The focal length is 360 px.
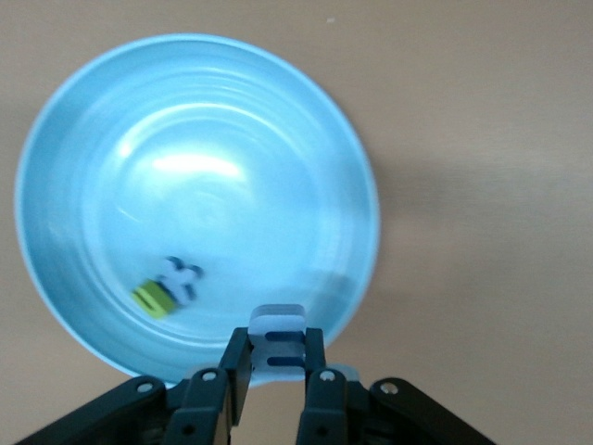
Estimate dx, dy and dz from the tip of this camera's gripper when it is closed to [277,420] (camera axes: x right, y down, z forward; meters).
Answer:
(-0.005, 0.072, 0.084)

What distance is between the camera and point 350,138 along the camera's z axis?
0.186 meters

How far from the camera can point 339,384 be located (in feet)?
0.374

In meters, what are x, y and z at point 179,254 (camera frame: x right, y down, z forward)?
(-0.074, 0.017, 0.222)

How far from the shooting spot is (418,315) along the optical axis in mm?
233

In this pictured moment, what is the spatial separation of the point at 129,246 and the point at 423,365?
0.206 metres

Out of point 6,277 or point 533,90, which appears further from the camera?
point 6,277

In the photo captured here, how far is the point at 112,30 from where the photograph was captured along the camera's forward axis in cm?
20.5

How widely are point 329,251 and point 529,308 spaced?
137mm

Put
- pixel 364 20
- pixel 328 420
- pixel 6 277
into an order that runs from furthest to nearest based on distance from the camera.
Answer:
1. pixel 6 277
2. pixel 364 20
3. pixel 328 420

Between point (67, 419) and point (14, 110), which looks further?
point (14, 110)

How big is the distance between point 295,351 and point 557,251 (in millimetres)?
183

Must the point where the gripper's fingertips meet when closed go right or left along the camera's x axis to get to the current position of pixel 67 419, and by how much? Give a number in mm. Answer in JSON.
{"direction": "left", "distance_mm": 52}

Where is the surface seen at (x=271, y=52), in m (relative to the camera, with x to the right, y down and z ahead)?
(-0.016, -0.100, 0.205)

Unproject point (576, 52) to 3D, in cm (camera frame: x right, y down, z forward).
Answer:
(15.8, -9.9, 20.3)

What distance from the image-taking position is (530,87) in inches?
8.14

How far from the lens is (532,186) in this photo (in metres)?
0.217

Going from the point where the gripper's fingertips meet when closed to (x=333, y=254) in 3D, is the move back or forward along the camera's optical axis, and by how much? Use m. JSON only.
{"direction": "forward", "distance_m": 0.052}

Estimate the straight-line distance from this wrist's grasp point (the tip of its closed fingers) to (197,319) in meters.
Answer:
0.085

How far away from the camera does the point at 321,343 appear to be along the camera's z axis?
0.146m

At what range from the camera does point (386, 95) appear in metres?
0.208

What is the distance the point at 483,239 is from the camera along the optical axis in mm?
223

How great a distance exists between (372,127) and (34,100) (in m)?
0.201

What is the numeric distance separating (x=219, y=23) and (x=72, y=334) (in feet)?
0.650

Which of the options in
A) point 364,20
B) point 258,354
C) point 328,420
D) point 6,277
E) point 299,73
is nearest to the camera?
point 328,420

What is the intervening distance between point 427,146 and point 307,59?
3.41 inches

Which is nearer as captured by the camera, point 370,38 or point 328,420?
point 328,420
